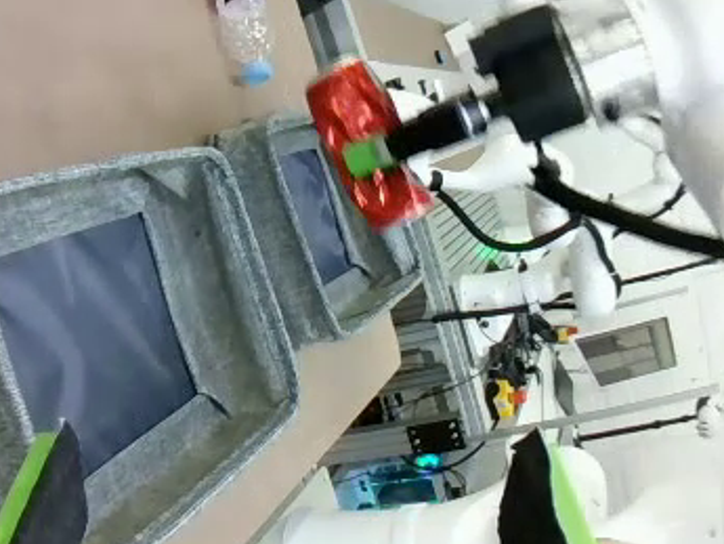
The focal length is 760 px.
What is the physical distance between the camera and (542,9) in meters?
0.50

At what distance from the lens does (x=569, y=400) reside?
10.440 ft

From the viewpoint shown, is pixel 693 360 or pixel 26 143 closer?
pixel 26 143

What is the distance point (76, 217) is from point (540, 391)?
2233 millimetres

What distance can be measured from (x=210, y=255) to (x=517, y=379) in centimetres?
176.1

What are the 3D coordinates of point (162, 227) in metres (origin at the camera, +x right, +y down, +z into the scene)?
(-0.158, -0.035, 0.591)

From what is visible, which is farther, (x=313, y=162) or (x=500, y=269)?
(x=500, y=269)

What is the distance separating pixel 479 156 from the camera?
1.69 meters

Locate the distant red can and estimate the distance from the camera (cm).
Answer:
[368,141], 53.9 cm

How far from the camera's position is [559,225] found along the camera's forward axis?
1632 mm

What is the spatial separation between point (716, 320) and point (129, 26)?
10.897ft

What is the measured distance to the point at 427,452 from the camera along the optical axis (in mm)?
2156

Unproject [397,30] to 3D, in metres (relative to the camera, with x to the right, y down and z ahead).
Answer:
(0.127, -0.775, 2.379)

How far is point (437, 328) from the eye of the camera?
200.1 cm

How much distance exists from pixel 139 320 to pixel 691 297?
3247mm

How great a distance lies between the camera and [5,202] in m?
0.43

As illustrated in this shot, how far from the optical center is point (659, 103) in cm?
50.4

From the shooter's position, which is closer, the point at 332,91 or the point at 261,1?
the point at 332,91
